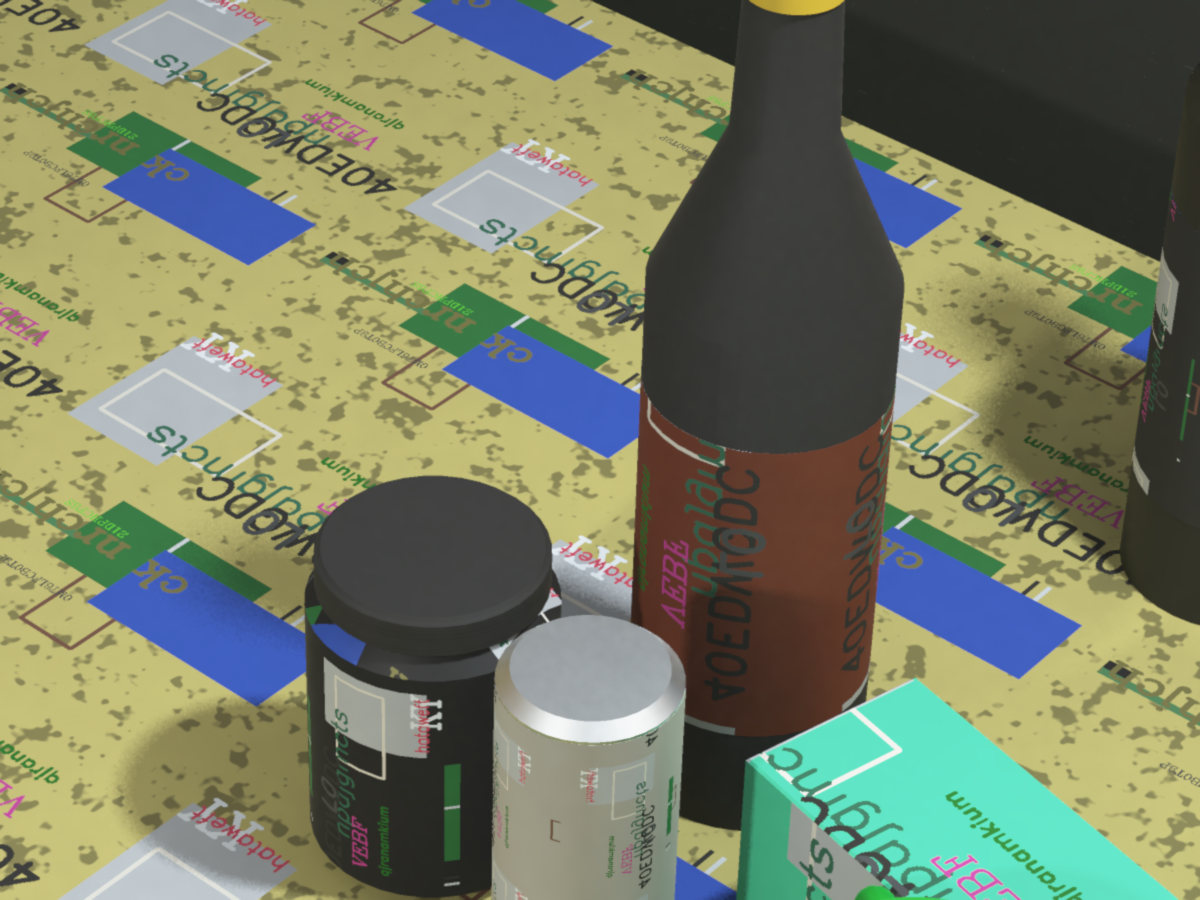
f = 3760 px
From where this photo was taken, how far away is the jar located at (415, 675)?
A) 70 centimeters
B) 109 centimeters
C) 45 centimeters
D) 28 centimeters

B

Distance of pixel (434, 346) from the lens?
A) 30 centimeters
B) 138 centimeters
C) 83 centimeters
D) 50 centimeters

B

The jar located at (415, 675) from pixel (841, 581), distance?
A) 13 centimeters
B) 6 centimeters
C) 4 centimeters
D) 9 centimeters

A

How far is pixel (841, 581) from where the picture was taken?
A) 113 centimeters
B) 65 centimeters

A

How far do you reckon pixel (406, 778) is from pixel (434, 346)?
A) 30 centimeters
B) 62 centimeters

A

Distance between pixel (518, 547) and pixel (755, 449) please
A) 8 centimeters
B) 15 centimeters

A

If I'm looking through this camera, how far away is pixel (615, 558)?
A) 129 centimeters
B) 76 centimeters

A

